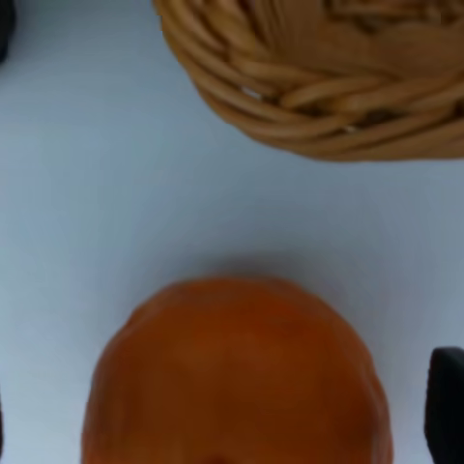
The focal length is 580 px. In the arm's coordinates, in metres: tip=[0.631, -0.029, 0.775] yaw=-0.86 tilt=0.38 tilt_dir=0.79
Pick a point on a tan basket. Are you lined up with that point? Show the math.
Tan basket: at (302, 86)
Spot straight below the gripper: (214, 385)
Gap right in the picture ≈ 0.017 m
Gap up in the picture ≈ 0.060 m
Picture right, in the arm's axes = (cos(yaw), sin(yaw)) = (cos(-0.86), sin(-0.86)) = (0.652, -0.758)
Picture up, in the arm's axes = (-sin(yaw), cos(yaw)) = (0.758, 0.652)
Move = gap right × picture right + gap up × picture up = 0.017 × (0.652, -0.758) + 0.060 × (0.758, 0.652) = (0.057, 0.026) m
Goal = tip + move = (0.631, -0.029) + (0.057, 0.026) = (0.688, -0.003) m
Length of the move = √(0.057² + 0.026²) = 0.063 m
Lined up (within 0.02 m)? 0.063 ≥ 0.02, so no
